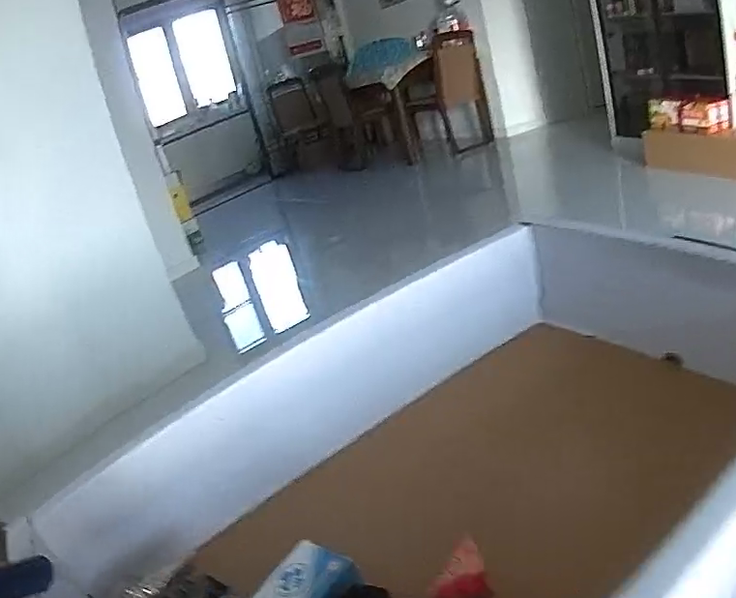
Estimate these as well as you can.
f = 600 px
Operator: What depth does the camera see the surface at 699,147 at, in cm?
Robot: 244.9 cm
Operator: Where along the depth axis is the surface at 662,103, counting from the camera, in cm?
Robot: 261.4 cm
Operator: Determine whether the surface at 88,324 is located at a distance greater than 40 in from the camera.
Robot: yes
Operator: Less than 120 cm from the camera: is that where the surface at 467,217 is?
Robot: no
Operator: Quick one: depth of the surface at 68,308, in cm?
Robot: 173.9 cm
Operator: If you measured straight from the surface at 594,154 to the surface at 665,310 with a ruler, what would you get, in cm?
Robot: 314.3 cm
